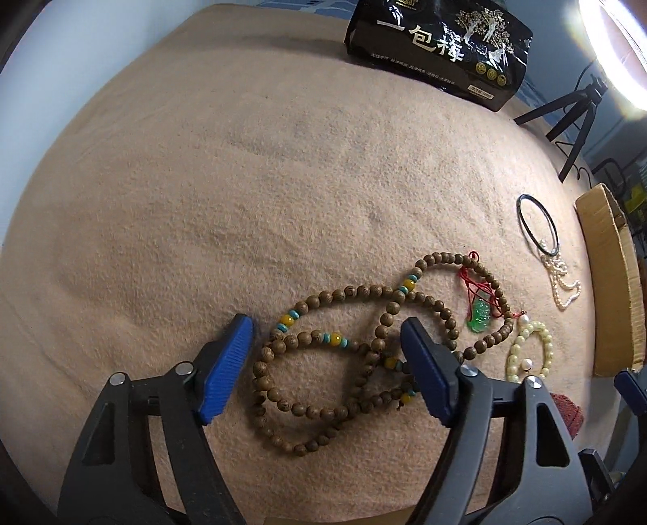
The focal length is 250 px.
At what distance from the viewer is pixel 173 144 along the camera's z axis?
142mm

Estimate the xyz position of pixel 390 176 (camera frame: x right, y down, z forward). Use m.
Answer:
(0.045, -0.053, 0.160)

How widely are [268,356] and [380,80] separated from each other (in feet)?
0.878

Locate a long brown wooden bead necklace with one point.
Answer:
(324,364)

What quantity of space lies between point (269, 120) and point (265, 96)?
0.111ft

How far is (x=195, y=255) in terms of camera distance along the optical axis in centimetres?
12.0

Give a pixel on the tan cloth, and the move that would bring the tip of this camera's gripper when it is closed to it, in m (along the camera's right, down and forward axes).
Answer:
(243, 182), offset (-0.048, -0.078, 0.008)

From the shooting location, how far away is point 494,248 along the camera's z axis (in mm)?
155

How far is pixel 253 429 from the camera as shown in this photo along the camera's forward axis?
0.095 metres

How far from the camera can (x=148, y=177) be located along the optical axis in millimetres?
130

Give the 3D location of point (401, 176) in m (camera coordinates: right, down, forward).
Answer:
(0.054, -0.054, 0.162)

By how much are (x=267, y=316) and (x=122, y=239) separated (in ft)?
0.335

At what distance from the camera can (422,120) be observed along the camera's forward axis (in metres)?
0.195

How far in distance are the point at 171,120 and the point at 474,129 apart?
11.68 inches

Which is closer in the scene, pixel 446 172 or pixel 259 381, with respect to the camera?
pixel 259 381

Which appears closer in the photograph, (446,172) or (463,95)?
(446,172)

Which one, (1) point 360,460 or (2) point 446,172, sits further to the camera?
(2) point 446,172

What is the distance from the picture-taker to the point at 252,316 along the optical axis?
0.375 ft

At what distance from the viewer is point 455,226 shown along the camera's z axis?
0.508 ft
